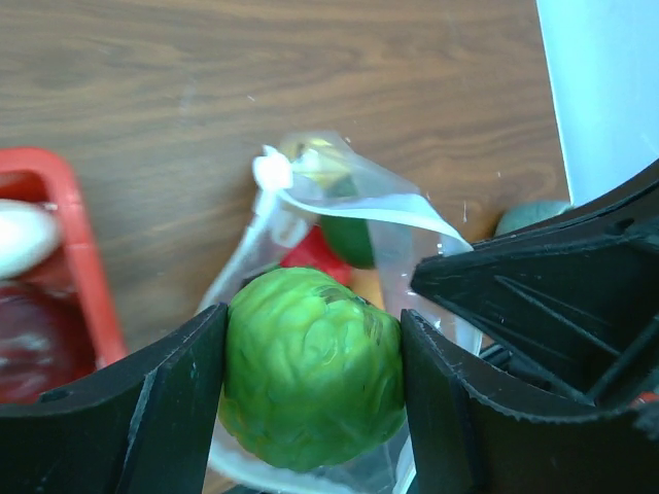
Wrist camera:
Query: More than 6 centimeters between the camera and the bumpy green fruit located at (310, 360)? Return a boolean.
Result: true
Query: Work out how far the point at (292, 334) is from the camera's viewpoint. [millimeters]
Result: approximately 122 millimeters
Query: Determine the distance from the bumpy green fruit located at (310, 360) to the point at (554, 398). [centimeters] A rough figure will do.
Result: approximately 7 centimeters
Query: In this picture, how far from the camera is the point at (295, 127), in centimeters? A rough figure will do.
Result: approximately 39 centimeters
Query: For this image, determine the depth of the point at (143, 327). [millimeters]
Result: approximately 322 millimeters
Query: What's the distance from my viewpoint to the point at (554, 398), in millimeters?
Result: approximately 70 millimeters
